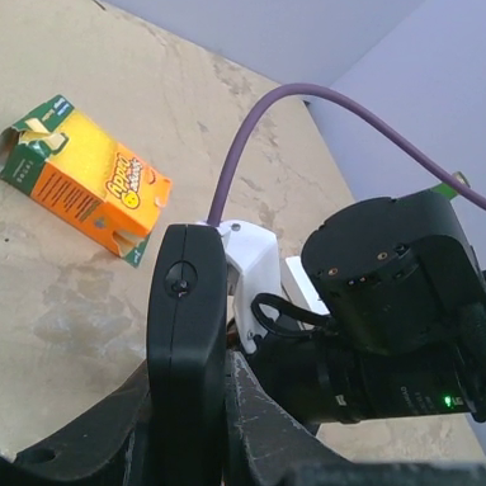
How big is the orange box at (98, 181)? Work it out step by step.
Actual span ≈ 12.3 cm
Endpoints: (12, 124), (156, 220)
Apparent span = √((156 − 12)² + (220 − 124)²) = 173 px
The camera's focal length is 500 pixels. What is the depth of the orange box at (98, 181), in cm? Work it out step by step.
Distance from the camera = focal length × actual span ÷ apparent span = 500 × 12.3 ÷ 173 = 35.5 cm
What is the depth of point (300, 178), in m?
0.741
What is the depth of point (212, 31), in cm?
72.1
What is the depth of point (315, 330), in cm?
28.5
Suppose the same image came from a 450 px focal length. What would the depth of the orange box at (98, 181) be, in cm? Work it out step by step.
Distance from the camera = focal length × actual span ÷ apparent span = 450 × 12.3 ÷ 173 = 32.0 cm
